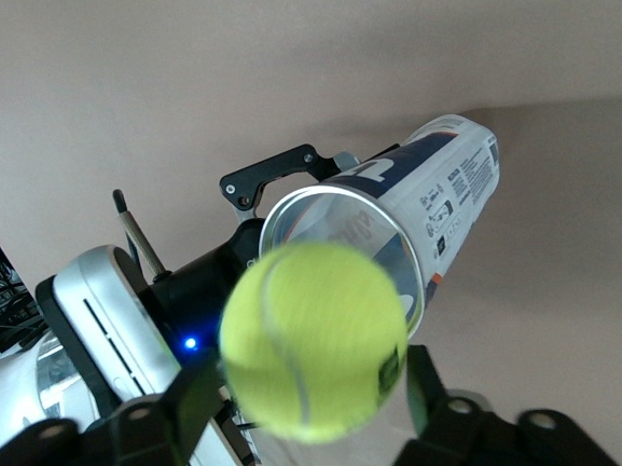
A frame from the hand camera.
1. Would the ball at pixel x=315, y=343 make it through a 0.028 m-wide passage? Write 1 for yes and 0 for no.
0
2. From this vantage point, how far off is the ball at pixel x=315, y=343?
It's roughly 0.130 m from the lens.
